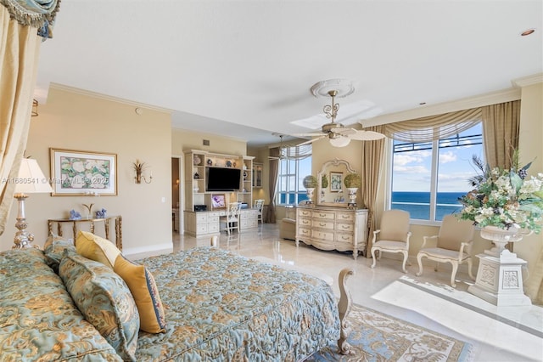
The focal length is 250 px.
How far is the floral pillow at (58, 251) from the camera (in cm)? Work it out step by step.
Endpoints: (70, 238), (52, 268)
Physical size ≈ 25.6 cm
Apparent size = √((70 - 52)² + (268 - 238)²) = 35 px
Distance = focal length × physical size / apparent size = 250 × 25.6 / 35 = 182.9 cm
